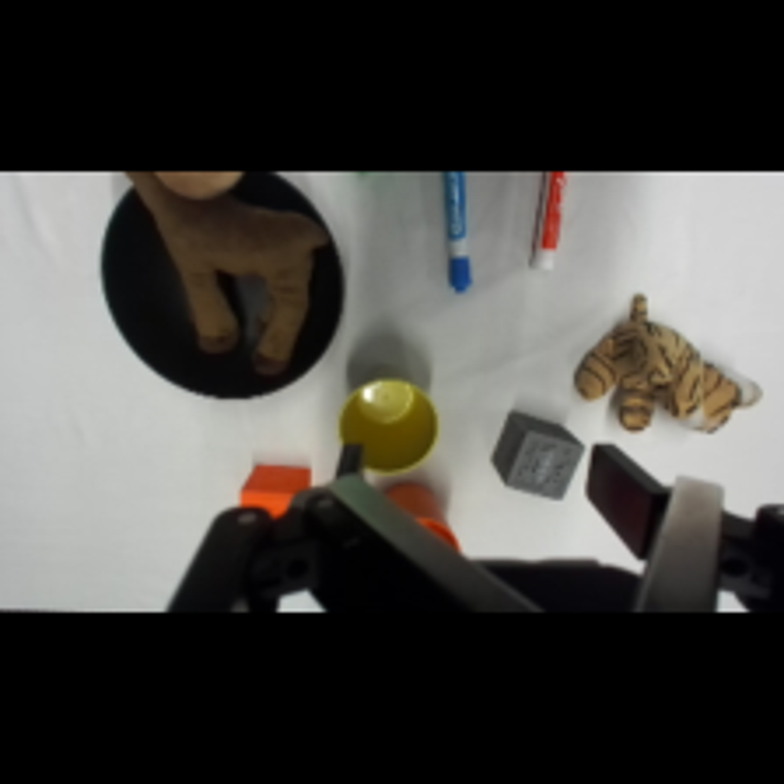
After a 90-degree counterclockwise rotation of the image, is the yellow cup positioned below or above the brown toy at (236,264)? above
For someone standing behind the camera and facing the same way, is the grey cube at (537,456) to their left or right of the tiger toy at (663,376)? left
If you convert top-origin pixel y to y-up coordinates using y' = height - y, which has the smaller y', the yellow cup or the brown toy at (236,264)? the yellow cup
From the camera's viewpoint, should the tiger toy at (663,376) be moved left or right to close the sideways gap to the grey cube at (537,456)? left
If you numbered the brown toy at (236,264) and the yellow cup from right to left, which would get number 1: the yellow cup or the brown toy at (236,264)? the yellow cup
